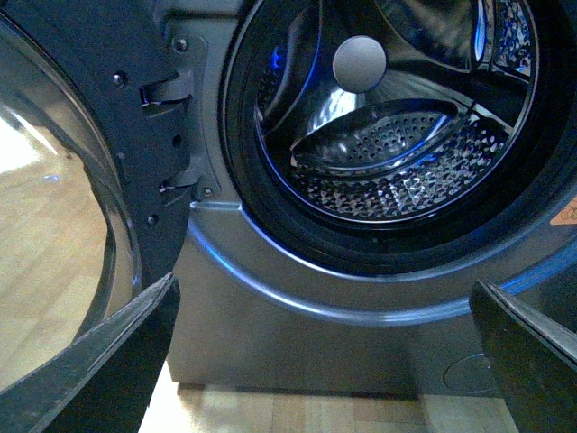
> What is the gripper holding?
Nothing, it is empty.
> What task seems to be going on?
Loading or unloading a washing machine.
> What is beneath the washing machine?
A light wood-look floor.
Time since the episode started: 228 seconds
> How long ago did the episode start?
The episode started 228 seconds ago.
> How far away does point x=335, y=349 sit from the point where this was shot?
about 551 millimetres
